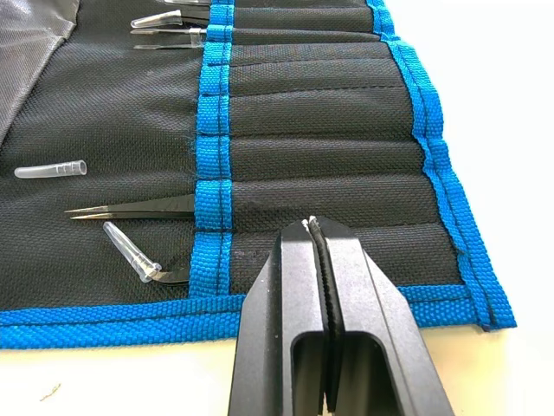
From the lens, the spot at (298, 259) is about 7 centimeters away.
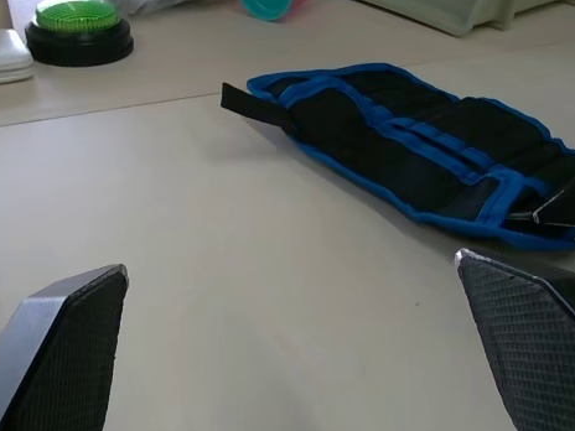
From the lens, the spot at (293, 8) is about 48 centimeters away.
